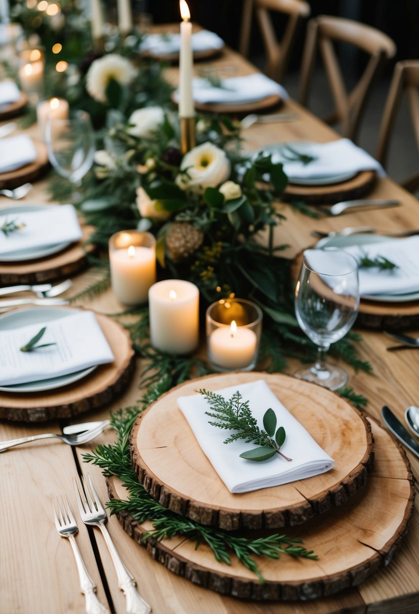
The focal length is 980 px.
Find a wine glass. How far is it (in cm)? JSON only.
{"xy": [327, 308], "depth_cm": 130.3}
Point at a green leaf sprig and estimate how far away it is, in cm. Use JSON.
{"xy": [246, 425], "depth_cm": 114.8}
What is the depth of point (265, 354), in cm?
142.1
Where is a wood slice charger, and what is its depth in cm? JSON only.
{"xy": [324, 534], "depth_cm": 107.8}
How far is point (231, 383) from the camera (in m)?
1.267
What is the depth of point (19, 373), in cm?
129.8
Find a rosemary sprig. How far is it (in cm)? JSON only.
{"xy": [177, 522], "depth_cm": 108.0}
